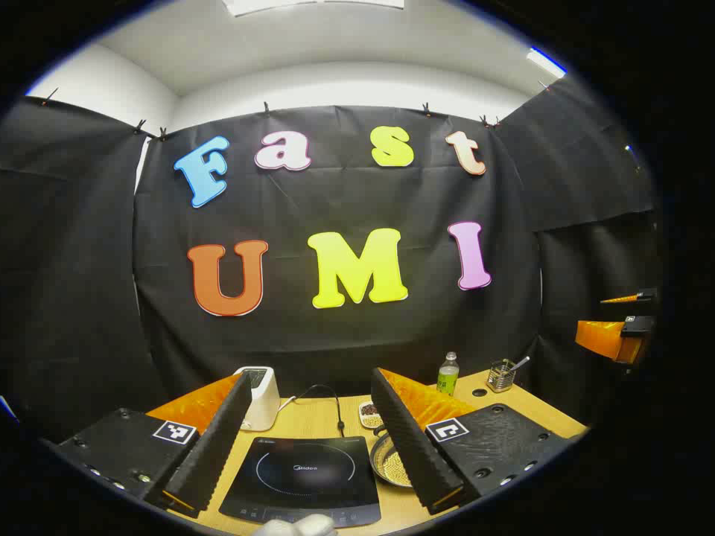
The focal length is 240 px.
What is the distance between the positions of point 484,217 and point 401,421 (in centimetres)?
102.5

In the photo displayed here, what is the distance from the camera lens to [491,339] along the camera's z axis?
2.748 ft

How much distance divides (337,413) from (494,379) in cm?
51.6

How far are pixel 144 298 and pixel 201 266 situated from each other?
0.30 metres

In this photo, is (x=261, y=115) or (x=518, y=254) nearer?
(x=261, y=115)

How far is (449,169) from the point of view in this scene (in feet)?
2.98

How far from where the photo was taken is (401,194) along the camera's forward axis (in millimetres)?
862

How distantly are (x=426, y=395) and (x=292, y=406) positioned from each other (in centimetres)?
69.6

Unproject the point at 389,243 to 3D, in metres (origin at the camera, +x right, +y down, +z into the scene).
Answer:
(0.113, -0.096, 0.832)

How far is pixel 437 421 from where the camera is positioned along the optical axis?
0.08 metres

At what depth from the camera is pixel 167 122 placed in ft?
2.31

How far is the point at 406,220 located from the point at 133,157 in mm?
1197

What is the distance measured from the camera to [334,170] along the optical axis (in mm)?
813

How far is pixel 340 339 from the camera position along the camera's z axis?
77.2 centimetres

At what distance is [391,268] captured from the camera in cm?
82.7

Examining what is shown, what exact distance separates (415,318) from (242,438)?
2.328 feet

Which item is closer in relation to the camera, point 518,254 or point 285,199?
point 285,199

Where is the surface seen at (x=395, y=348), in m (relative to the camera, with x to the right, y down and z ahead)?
(0.147, 0.323, 0.809)

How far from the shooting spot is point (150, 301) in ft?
2.05

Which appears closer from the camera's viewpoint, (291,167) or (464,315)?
(291,167)

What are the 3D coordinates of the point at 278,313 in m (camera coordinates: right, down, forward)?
(-0.257, 0.172, 0.736)
